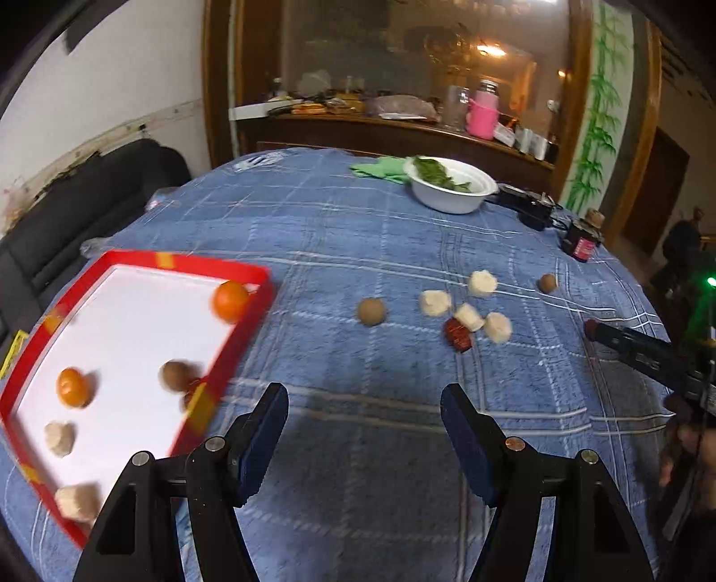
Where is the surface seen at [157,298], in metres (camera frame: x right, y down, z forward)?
(-0.202, -0.020, 0.222)

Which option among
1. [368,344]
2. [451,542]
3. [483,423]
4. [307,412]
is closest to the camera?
[483,423]

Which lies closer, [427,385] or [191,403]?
[191,403]

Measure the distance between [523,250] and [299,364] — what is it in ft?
0.939

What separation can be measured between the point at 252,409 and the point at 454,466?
0.434 ft

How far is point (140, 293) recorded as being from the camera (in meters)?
0.224

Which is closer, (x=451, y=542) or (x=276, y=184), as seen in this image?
(x=451, y=542)

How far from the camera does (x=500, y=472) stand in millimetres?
61

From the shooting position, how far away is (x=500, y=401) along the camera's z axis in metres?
0.176

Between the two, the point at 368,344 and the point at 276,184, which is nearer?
the point at 368,344

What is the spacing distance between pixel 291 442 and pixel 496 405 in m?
0.141

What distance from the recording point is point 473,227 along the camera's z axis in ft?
1.186

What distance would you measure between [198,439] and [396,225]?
0.313 metres

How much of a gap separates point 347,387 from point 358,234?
19.4 centimetres

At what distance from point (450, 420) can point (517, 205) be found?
460mm

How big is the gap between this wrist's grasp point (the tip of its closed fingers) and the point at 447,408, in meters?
0.047

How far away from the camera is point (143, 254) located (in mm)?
234

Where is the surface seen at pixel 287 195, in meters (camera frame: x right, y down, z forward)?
(-0.113, -0.192, 0.392)

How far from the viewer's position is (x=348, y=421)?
163mm

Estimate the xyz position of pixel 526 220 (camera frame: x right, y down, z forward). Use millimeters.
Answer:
(290, -169, 396)

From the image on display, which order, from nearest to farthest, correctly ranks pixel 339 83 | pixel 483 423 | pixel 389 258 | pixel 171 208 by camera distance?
1. pixel 483 423
2. pixel 389 258
3. pixel 171 208
4. pixel 339 83

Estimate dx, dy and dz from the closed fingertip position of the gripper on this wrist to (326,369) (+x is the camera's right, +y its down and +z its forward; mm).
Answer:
(-23, 1, 58)

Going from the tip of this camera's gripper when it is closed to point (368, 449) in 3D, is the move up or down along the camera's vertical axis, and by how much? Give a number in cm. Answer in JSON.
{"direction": "down", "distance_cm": 4.3}

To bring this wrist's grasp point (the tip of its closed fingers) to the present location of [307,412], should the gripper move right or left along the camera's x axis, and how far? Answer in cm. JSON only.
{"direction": "left", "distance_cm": 3.3}

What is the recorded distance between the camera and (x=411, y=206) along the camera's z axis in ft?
1.278

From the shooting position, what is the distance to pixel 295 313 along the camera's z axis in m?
0.224

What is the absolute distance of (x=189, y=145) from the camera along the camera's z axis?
3.472 feet
